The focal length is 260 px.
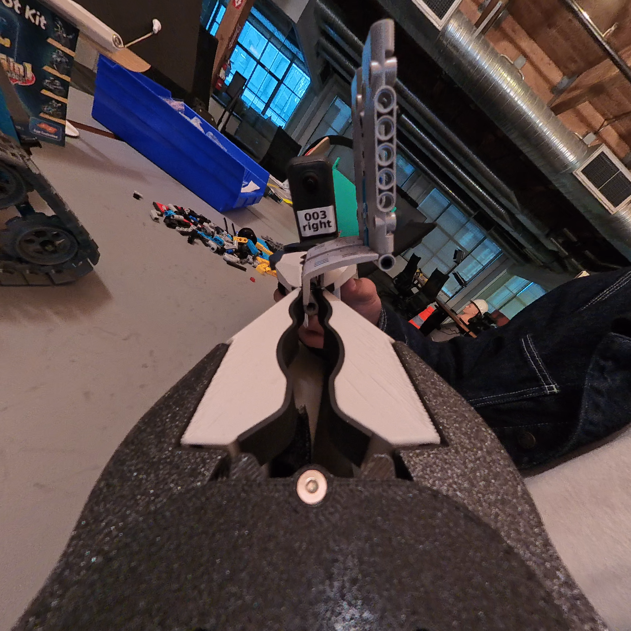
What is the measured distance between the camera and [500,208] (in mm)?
4959

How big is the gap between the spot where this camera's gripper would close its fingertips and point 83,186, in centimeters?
33.0

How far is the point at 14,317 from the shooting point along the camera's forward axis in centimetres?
15.7

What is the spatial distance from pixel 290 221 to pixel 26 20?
0.72 metres

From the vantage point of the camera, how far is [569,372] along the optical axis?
0.949 ft

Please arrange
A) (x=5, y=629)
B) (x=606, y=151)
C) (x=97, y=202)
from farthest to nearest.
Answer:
(x=606, y=151), (x=97, y=202), (x=5, y=629)

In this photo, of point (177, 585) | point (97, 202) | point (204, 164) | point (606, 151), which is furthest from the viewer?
point (606, 151)

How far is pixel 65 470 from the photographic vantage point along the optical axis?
0.405ft

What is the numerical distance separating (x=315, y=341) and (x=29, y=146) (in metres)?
0.27

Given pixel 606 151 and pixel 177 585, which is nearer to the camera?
pixel 177 585

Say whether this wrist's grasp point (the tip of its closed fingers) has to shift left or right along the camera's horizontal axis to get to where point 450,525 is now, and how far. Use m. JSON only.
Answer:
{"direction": "right", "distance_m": 0.024}

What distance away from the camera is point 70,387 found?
14.9 cm

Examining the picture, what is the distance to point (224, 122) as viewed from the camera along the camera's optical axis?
378.4 cm

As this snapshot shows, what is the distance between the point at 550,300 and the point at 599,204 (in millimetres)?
4111

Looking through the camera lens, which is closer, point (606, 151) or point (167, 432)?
point (167, 432)

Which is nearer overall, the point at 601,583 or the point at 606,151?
the point at 601,583

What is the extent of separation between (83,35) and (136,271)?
11.56 inches

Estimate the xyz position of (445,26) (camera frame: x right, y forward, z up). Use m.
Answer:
(1.262, 2.577, 2.817)

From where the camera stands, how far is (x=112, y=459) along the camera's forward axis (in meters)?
0.06

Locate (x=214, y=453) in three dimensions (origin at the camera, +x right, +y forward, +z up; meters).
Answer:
(-0.023, 0.061, -0.032)

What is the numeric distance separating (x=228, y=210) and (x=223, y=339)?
1.221 feet

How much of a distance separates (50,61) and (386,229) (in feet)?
1.42

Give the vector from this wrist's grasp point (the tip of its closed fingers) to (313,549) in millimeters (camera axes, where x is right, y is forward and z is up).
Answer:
(0, -109, -53)

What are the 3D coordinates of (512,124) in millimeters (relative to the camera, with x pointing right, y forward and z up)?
(2199, 2959, 2140)

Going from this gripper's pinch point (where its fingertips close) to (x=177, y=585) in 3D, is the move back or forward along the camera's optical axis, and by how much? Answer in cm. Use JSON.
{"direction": "back", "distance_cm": 11.3}

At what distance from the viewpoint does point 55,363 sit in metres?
0.15

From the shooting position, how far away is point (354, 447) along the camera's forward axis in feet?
0.24
